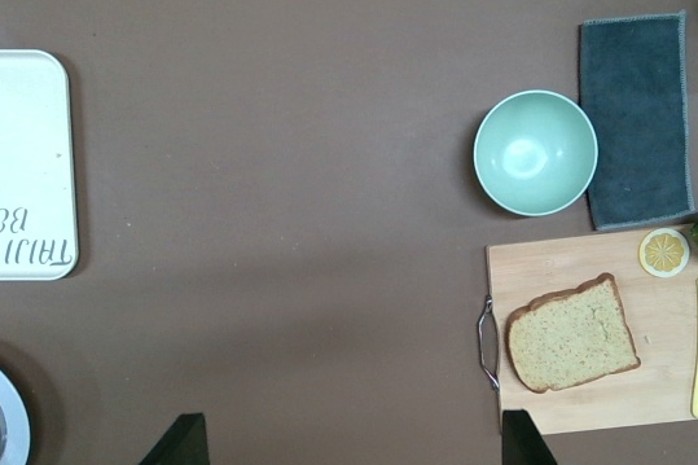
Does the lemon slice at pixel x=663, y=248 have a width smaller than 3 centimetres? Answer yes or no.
No
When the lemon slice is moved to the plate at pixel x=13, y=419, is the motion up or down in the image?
Down
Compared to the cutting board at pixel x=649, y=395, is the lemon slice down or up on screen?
Up
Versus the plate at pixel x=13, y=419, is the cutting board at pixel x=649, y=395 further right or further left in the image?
Right
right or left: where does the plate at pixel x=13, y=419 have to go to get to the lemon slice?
Right
